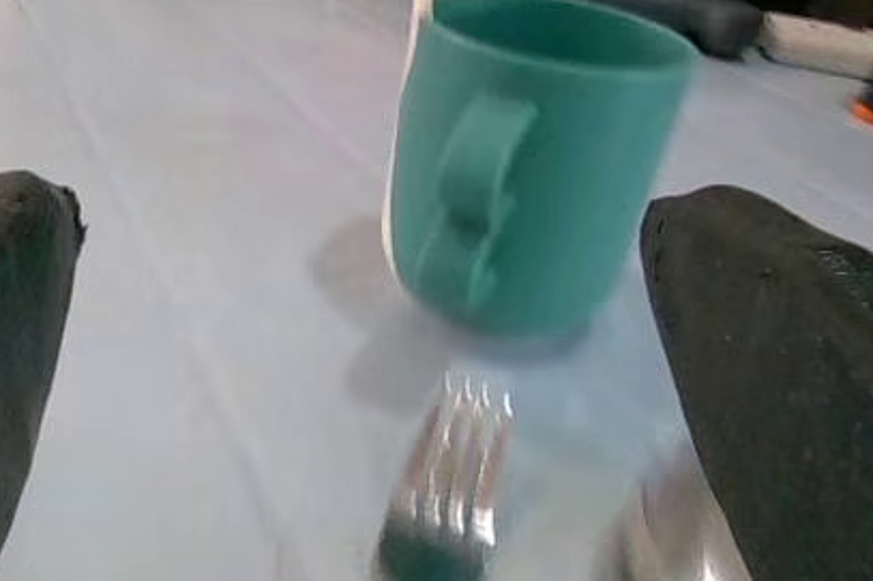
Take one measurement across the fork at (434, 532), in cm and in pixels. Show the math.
Actual size: about 2.3 cm
Opposite edges: (387, 517), (489, 551)
Apparent size = sqrt((489 - 387)^2 + (551 - 517)^2) = 108 px
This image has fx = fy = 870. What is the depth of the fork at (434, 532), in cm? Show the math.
Depth = focal length * actual size / apparent size = 870 * 2.3 / 108 = 18.5 cm
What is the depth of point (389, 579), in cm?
18.0
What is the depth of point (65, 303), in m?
0.10
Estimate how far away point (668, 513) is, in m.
0.19
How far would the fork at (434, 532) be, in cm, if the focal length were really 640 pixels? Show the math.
Depth = focal length * actual size / apparent size = 640 * 2.3 / 108 = 13.6 cm
